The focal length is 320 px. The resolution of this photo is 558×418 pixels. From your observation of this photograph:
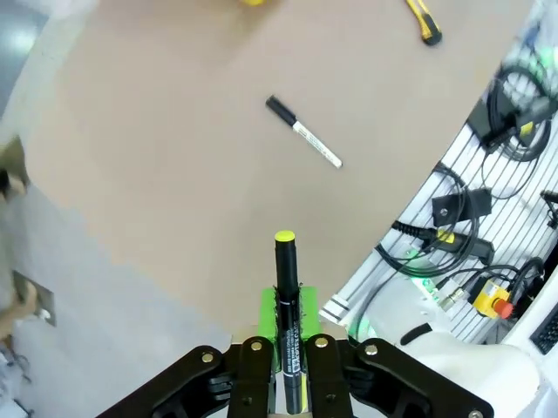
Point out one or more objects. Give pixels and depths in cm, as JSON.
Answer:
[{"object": "slim black pen", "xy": [285, 262], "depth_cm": 13.3}]

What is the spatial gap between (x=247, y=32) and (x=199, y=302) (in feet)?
1.412

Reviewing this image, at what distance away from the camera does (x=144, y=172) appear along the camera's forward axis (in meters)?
0.452

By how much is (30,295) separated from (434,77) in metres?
2.221

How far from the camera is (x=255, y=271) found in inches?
19.11

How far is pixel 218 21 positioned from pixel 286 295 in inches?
16.36

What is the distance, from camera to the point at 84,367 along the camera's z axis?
5.489 feet

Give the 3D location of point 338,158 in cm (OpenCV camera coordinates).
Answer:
(8.7, -7.5, 43.9)

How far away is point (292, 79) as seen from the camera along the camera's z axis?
414 mm

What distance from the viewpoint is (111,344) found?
158.7 cm

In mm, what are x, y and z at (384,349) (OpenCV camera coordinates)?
(36, 47, 96)

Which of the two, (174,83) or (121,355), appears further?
(121,355)

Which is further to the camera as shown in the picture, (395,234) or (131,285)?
(131,285)

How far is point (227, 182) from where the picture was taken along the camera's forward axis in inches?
17.80

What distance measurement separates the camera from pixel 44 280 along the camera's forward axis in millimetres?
1501

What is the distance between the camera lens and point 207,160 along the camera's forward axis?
1.461ft

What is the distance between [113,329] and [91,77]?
1.584m

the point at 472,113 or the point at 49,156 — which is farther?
the point at 472,113
